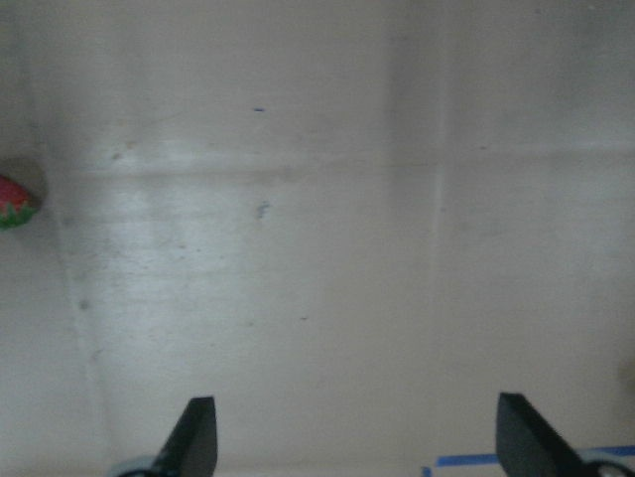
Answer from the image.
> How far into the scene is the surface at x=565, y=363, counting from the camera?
33.6 cm.
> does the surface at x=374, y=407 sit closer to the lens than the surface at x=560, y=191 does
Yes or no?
No.
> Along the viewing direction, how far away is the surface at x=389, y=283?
31.3 cm.
